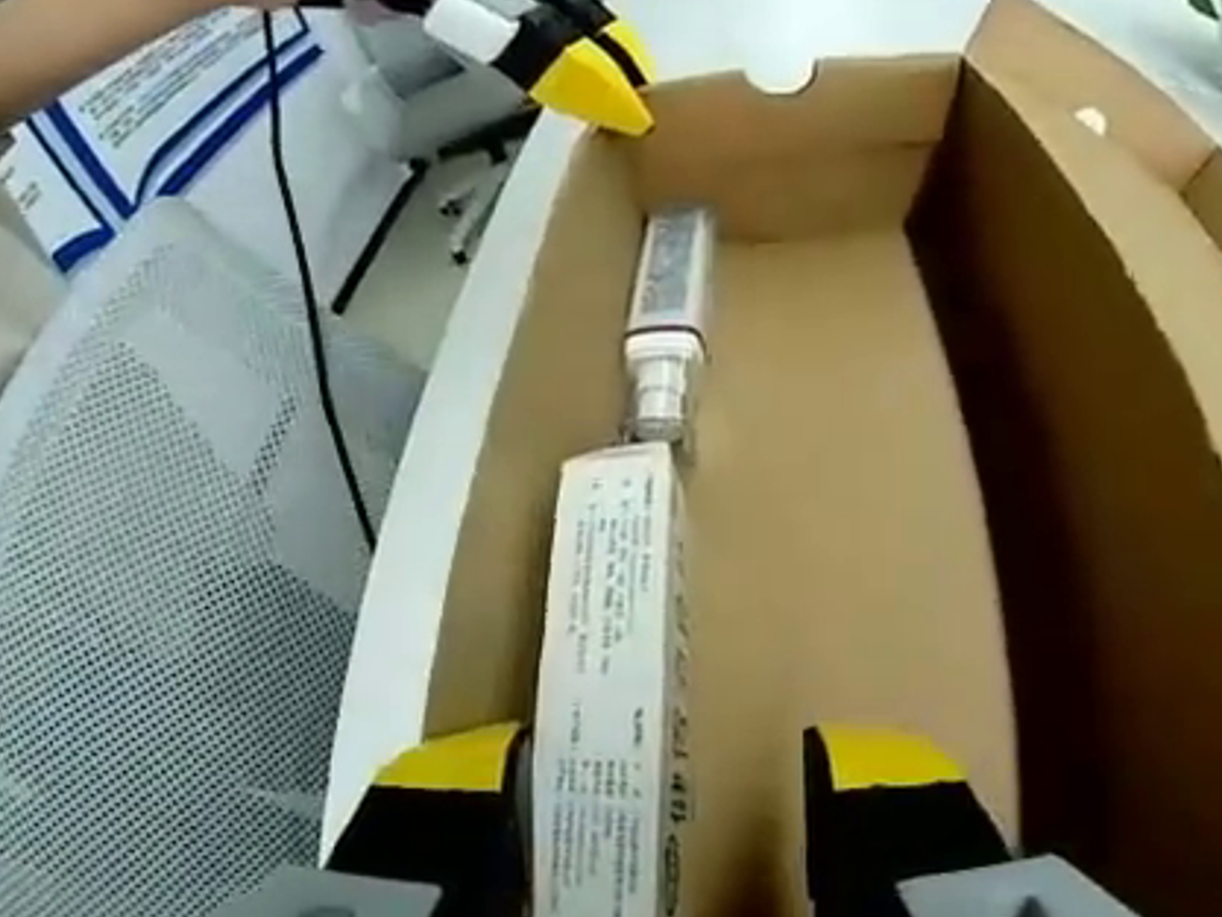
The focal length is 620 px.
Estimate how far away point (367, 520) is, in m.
0.258
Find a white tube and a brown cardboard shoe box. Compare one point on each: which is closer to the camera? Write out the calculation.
White tube: pixel (666, 341), depth ~ 21.5 cm
Brown cardboard shoe box: pixel (1062, 499), depth ~ 15.3 cm
Compare the depths: 15.3 < 21.5
Closer to the camera: brown cardboard shoe box
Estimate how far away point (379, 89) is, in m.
1.459
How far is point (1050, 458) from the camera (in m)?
0.161
